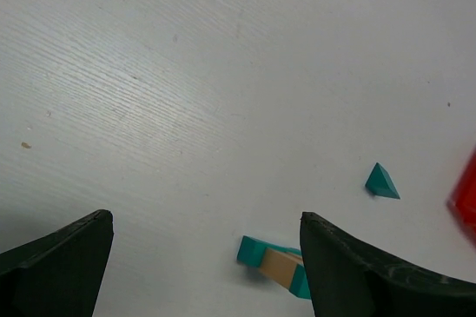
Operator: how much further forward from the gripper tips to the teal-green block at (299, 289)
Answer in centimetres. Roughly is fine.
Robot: 3 cm
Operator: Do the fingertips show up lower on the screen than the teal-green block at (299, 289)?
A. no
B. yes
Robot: A
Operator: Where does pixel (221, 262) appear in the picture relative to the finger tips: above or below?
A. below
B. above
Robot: A
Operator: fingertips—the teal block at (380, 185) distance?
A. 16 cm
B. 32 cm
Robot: B
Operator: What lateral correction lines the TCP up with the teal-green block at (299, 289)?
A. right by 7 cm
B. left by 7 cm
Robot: A
